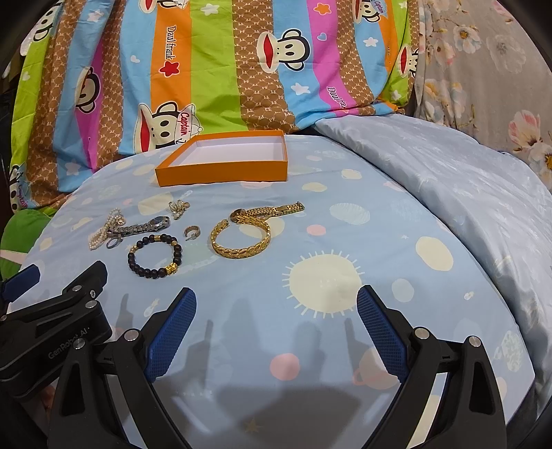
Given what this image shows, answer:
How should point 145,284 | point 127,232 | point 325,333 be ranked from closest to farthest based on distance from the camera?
point 325,333 < point 145,284 < point 127,232

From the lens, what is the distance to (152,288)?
0.16 metres

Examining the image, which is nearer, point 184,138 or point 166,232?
point 166,232

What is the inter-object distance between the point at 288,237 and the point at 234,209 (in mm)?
80

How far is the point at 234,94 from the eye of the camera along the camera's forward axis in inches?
20.82

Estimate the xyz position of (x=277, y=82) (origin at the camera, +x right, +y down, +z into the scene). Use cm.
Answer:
(0.2, -48.0, 56.4)

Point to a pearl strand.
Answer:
[104, 229]

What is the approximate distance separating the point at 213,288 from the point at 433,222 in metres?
0.28

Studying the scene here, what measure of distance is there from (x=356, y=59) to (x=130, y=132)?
871mm

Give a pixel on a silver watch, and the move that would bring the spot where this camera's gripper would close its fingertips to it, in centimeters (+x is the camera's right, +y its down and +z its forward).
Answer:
[145, 226], offset (-15.9, -4.4, 9.2)

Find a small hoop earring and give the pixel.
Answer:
[191,232]

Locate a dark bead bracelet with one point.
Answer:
(155, 257)

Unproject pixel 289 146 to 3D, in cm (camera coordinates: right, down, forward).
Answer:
(2.7, -18.9, 44.1)

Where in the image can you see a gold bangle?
(240, 238)

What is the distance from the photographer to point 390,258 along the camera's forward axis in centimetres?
18.7

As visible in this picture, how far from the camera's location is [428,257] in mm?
185

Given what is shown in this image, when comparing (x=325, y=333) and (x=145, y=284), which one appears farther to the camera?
(x=145, y=284)

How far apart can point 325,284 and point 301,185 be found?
0.546 ft

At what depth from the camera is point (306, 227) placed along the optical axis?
22.2 centimetres

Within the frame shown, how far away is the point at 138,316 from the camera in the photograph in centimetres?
13.7

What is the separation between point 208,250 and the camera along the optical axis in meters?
0.20

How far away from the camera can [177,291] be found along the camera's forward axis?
160mm

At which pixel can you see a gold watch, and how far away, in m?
(273,210), 0.242 m
